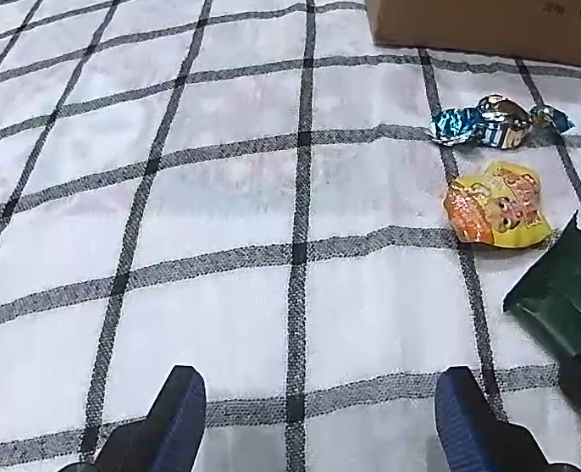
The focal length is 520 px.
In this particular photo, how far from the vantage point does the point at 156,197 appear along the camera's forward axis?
19.1 cm

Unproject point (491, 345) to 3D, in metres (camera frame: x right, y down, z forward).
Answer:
(0.064, 0.035, 0.156)

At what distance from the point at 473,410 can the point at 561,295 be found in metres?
0.08

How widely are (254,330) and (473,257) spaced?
8.0 centimetres

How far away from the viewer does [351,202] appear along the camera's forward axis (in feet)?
0.62

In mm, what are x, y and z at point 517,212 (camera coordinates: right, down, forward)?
(79, -9, 170)

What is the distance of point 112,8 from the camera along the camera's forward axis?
277 mm

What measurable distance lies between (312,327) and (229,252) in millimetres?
39

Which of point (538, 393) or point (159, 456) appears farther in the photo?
point (538, 393)

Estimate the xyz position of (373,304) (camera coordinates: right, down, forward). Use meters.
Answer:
(0.026, 0.022, 0.165)

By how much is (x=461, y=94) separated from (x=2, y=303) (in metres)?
0.21

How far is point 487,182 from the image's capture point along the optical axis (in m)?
0.17

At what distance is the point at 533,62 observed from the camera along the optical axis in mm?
253

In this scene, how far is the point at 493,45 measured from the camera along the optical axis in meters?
0.25

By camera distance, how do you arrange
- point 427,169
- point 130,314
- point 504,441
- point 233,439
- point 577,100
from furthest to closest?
point 577,100 → point 427,169 → point 130,314 → point 233,439 → point 504,441

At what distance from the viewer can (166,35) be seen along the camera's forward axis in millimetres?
258

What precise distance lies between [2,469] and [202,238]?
0.10 metres

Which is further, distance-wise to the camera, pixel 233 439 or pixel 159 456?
pixel 233 439

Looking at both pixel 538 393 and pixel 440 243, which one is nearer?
pixel 538 393

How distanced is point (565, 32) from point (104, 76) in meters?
0.24

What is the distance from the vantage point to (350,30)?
26.1cm

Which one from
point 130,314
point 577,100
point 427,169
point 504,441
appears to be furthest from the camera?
point 577,100

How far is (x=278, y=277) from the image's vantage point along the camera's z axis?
0.561ft
